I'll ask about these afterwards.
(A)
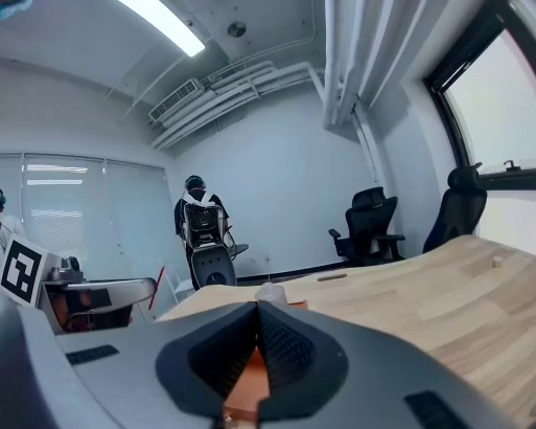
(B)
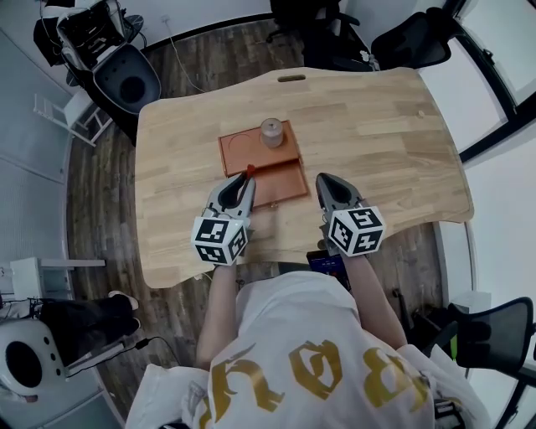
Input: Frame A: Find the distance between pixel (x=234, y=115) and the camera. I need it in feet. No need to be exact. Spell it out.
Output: Eight feet.
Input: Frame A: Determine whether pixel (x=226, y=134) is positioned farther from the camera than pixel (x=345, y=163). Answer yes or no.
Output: Yes.
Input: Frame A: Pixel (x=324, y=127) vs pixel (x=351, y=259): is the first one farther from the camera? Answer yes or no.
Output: Yes.
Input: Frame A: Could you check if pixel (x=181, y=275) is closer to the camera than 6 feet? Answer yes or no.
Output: No.
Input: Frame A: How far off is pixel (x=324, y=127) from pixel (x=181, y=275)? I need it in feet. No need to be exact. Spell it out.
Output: Ten feet.
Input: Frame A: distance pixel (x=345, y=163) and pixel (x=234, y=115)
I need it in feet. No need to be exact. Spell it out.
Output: Six feet.
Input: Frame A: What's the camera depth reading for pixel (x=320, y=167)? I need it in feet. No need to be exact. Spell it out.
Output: Seven feet.
